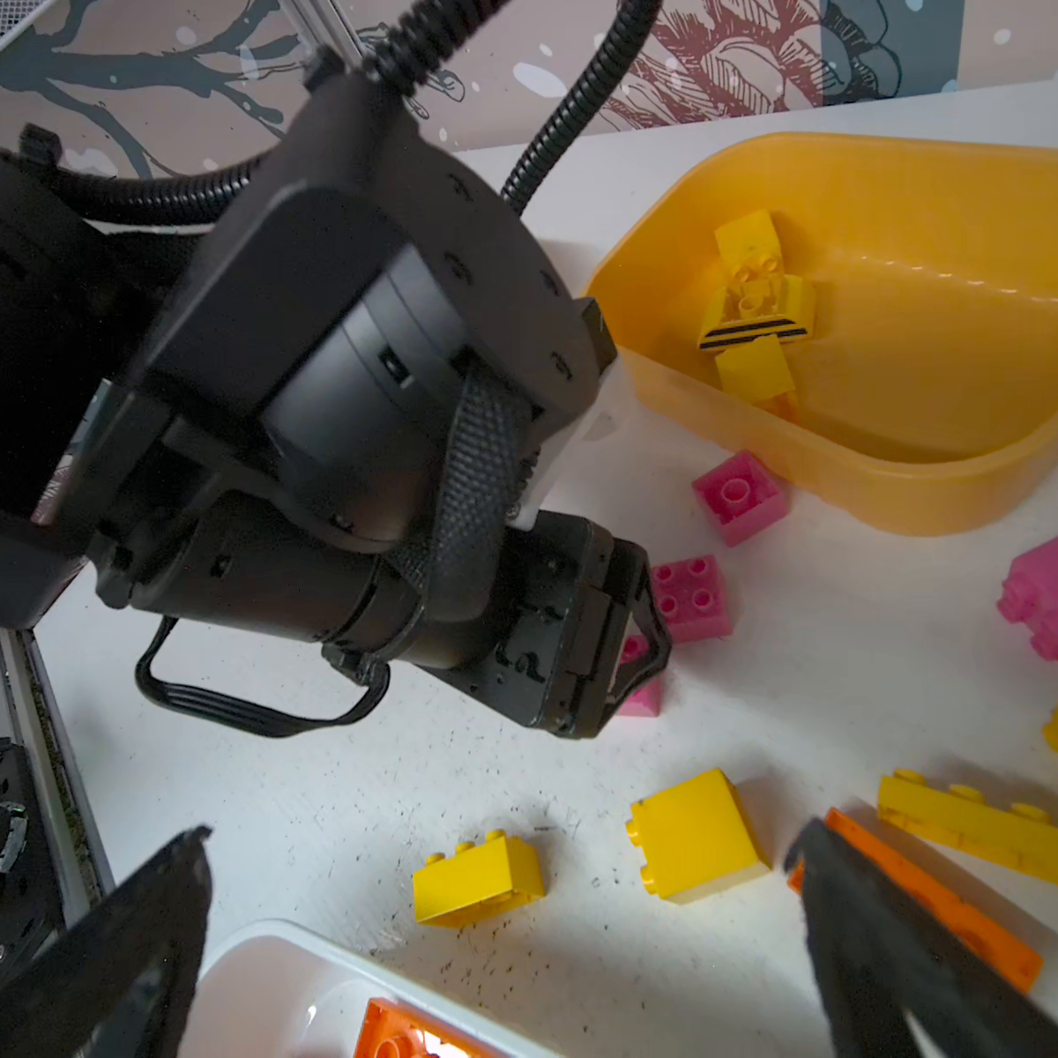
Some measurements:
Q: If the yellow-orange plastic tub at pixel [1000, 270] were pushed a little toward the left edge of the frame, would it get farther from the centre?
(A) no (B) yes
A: A
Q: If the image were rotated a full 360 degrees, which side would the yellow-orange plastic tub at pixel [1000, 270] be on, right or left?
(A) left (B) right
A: B
